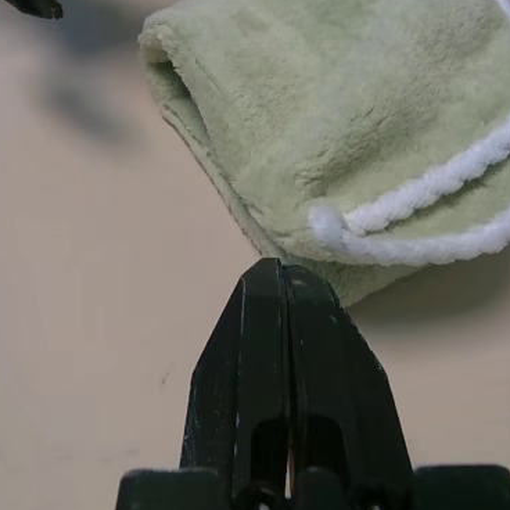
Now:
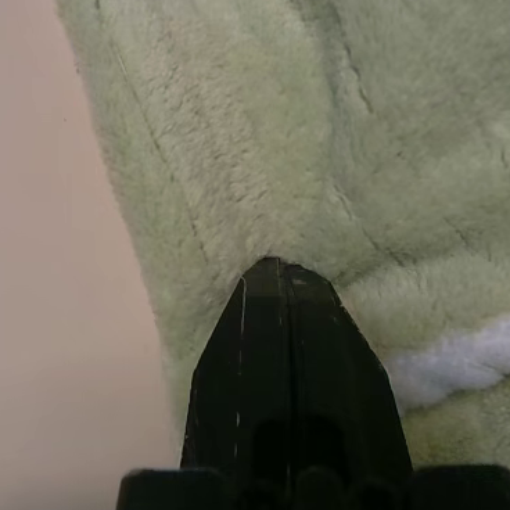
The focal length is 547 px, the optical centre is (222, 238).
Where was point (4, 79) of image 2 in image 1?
[146, 156]
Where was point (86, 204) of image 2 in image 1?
[202, 202]
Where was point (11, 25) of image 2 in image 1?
[144, 133]
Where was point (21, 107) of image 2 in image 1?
[158, 166]
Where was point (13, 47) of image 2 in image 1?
[147, 142]
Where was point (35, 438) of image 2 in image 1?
[202, 306]
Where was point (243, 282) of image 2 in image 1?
on the gripper
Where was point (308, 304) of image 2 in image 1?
on the gripper
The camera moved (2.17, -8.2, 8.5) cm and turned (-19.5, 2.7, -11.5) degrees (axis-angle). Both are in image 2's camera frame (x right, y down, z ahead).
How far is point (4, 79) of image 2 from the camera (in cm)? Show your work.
Match in image 1: (146, 156)
Lens distortion: small
With the camera's turn undone = (146, 156) rotated by (19.5, -2.7, 11.5) degrees = (149, -73)
Parallax in y = -73 − 79 = -152 px
Pixels from centre = -73 − 238 = -311 px
Depth = (focal length × move down − pixels from centre × move ahead) / parallax = (547 × (-8.2) − (-311) × 8.5) / (-152) = (-4485.4 − (-2643.5)) / (-152) = -1841.9 / (-152) = 12.1 cm
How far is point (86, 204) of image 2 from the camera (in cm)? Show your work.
Match in image 1: (202, 202)
Lens distortion: small
With the camera's turn undone = (202, 202) rotated by (19.5, -2.7, 11.5) degrees = (201, -3)
Parallax in y = -3 − 204 = -207 px
Pixels from centre = -3 − 238 = -241 px
Depth = (focal length × move down − pixels from centre × move ahead) / parallax = (547 × (-8.2) − (-241) × 8.5) / (-207) = (-4485.4 − (-2048.5)) / (-207) = -2436.9 / (-207) = 11.8 cm
